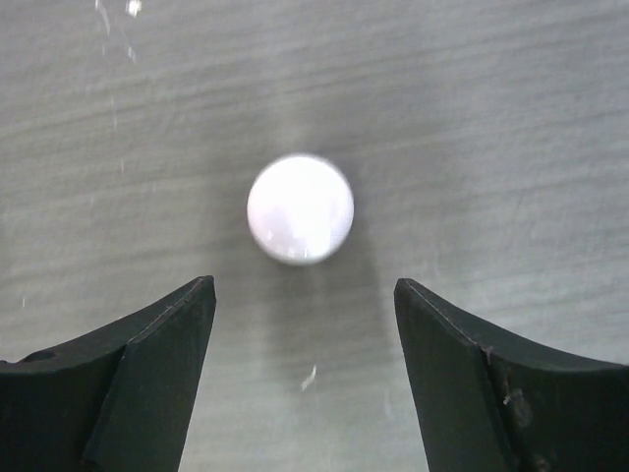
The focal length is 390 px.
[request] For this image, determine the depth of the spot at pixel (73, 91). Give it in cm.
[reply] From where the picture was taken, the spot at pixel (73, 91) is about 19.7 centimetres away.
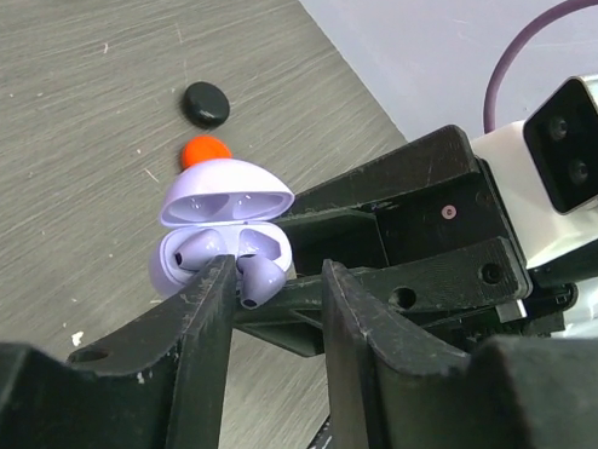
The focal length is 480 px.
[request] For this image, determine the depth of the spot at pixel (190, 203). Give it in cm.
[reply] From where the picture was taken, the spot at pixel (190, 203) is about 14.6 centimetres away.
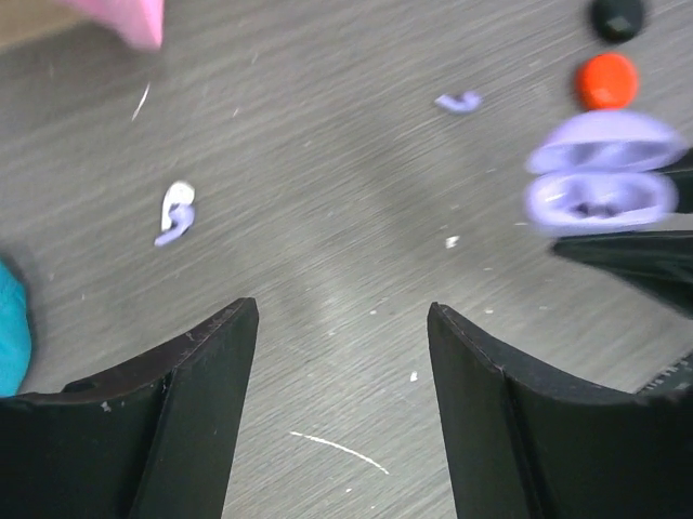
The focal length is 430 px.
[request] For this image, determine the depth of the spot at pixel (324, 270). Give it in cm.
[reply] From where the picture was taken, the spot at pixel (324, 270) is about 30.5 centimetres away.
